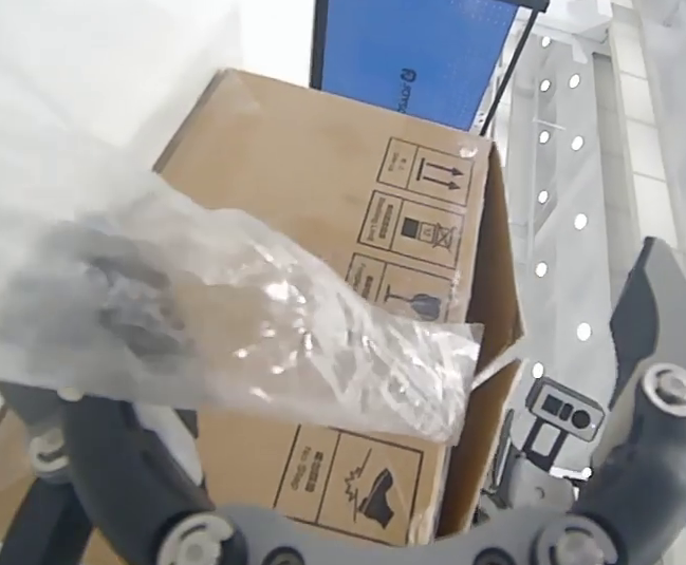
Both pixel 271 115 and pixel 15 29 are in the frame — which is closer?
pixel 15 29

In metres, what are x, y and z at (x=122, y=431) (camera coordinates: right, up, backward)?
(-0.033, -0.022, -0.082)

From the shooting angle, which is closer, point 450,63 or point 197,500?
point 197,500

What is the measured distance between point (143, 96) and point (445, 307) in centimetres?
16.3

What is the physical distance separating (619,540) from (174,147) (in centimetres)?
25.1

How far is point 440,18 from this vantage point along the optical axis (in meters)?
2.353

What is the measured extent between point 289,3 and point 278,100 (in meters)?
0.147

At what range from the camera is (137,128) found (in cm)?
22.5

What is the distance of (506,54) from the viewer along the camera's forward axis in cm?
251.0

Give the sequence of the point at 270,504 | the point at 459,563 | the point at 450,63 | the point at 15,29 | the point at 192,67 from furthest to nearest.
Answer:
1. the point at 450,63
2. the point at 192,67
3. the point at 270,504
4. the point at 15,29
5. the point at 459,563

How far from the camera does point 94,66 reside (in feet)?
0.596

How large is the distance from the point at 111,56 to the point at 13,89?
5.0 cm

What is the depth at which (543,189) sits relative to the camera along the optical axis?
24.891 ft

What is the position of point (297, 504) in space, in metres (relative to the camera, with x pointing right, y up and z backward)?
(-0.015, -0.076, -0.186)

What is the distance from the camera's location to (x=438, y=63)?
2.580 metres

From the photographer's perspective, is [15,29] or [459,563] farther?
[15,29]

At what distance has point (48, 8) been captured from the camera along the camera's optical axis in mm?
151

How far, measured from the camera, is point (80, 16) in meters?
0.166

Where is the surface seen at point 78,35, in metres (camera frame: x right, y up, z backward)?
(-0.090, 0.084, -0.168)

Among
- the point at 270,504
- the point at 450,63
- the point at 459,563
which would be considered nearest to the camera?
the point at 459,563

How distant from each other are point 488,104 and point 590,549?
2.996 meters

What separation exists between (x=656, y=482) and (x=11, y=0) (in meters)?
0.187

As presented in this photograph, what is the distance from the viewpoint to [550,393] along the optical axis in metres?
0.477
